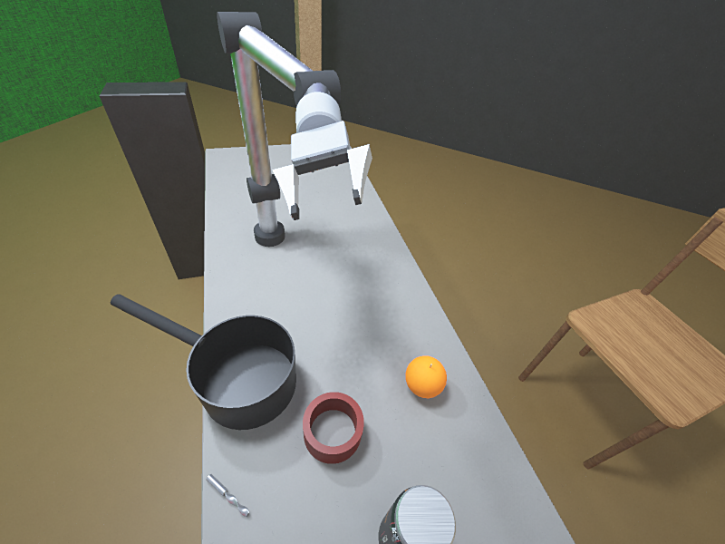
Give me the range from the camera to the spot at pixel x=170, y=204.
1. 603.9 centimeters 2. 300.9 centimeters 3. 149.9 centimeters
3. 149.9 centimeters
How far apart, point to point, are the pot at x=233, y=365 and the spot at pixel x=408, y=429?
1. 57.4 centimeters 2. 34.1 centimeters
2. 34.1 centimeters
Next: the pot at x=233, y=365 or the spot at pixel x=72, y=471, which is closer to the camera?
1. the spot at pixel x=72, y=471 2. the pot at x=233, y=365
2. the pot at x=233, y=365
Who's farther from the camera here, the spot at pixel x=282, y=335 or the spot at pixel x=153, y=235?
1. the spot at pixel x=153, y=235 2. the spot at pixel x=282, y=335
1. the spot at pixel x=153, y=235
